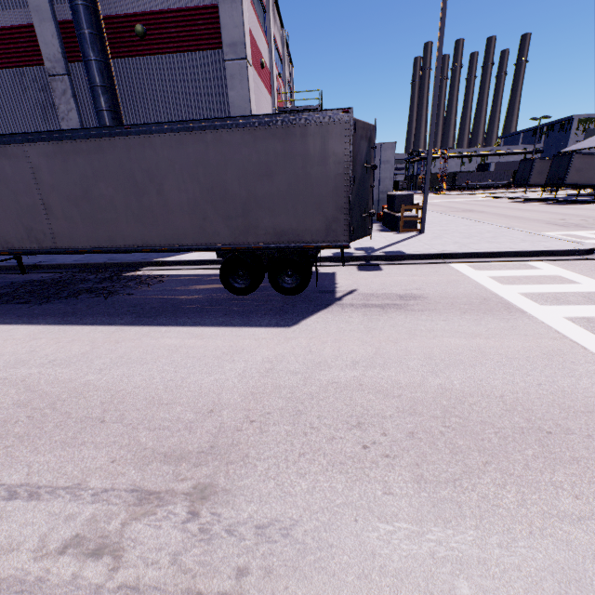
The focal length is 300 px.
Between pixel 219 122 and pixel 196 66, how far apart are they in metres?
9.24

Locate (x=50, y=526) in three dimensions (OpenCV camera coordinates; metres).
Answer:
(-2.04, 1.89, 2.46)

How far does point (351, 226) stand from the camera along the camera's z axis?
6.91 meters

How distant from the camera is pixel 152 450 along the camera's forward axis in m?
3.15

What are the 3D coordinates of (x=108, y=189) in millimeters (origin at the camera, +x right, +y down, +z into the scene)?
(-4541, -2600, 7141)

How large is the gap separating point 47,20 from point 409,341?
18.9 metres

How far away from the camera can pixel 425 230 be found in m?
15.2

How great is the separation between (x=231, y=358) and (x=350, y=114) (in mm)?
5291

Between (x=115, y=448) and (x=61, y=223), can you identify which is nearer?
(x=115, y=448)

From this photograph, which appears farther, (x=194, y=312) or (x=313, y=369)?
(x=194, y=312)

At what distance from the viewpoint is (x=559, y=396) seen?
12.0ft

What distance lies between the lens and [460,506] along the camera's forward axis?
8.09 feet

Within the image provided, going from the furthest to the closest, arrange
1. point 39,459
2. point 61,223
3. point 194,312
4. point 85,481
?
1. point 61,223
2. point 194,312
3. point 39,459
4. point 85,481

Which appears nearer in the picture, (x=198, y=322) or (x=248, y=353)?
(x=248, y=353)

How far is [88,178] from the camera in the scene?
7102 mm

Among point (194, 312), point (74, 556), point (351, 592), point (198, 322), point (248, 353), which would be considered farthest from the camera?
point (194, 312)

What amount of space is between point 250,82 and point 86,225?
9811mm

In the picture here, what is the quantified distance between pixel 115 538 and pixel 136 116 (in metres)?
16.3

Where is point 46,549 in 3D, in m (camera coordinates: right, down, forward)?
(-1.93, 1.95, 2.30)

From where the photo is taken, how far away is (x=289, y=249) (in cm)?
712

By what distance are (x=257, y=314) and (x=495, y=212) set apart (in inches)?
1018

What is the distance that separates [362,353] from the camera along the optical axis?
4.78 metres

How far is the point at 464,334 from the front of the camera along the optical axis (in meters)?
5.23
